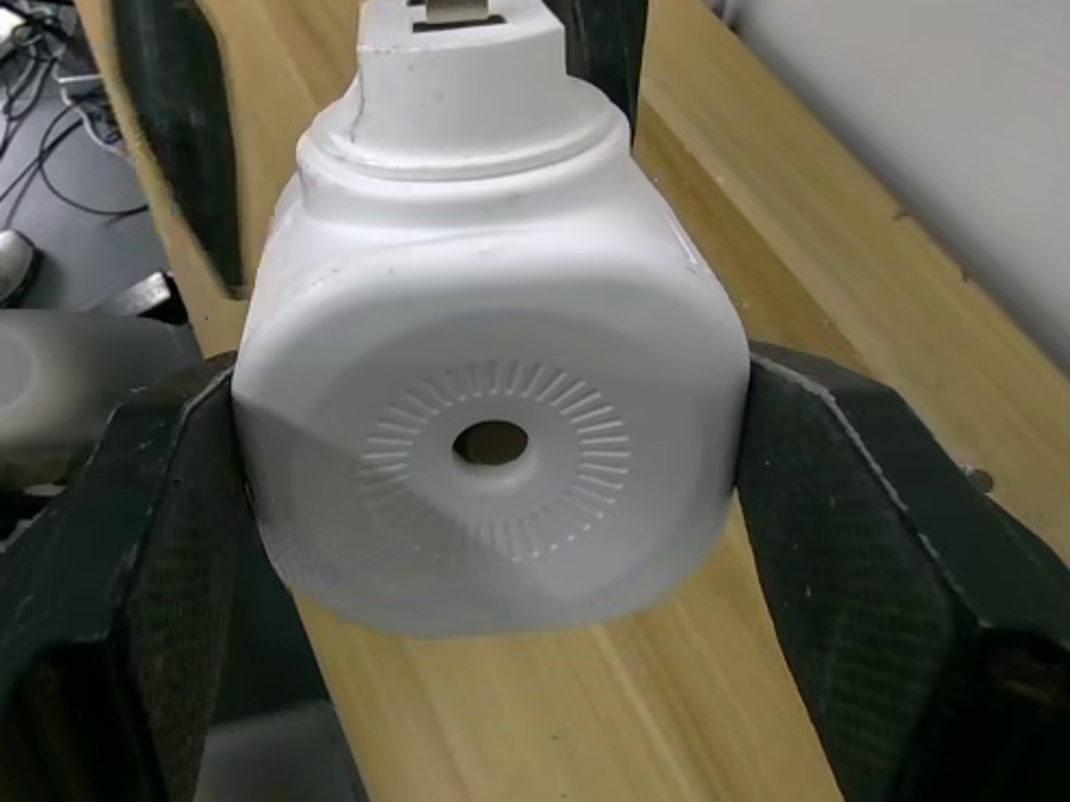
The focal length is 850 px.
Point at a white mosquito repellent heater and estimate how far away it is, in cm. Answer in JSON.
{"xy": [489, 416], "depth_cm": 8.9}
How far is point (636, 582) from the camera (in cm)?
10.0
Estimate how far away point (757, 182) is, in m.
0.371
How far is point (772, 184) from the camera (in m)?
0.369
